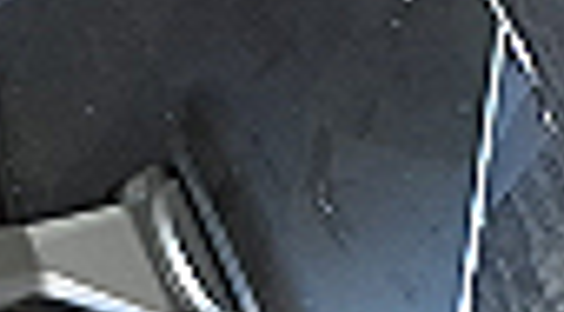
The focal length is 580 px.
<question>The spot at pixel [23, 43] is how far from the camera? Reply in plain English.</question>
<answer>As far as I can tell, the spot at pixel [23, 43] is 0.551 meters from the camera.</answer>
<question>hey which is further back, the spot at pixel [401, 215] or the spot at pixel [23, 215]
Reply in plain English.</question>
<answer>Of the two, the spot at pixel [401, 215] and the spot at pixel [23, 215], the farther is the spot at pixel [23, 215].</answer>
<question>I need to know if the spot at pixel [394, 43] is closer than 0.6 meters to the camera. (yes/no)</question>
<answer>Yes</answer>
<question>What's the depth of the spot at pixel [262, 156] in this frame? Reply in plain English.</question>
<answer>Seen from the camera, the spot at pixel [262, 156] lies at a depth of 0.427 meters.</answer>
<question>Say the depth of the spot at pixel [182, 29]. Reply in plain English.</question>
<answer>The distance from the camera to the spot at pixel [182, 29] is 0.462 meters.</answer>
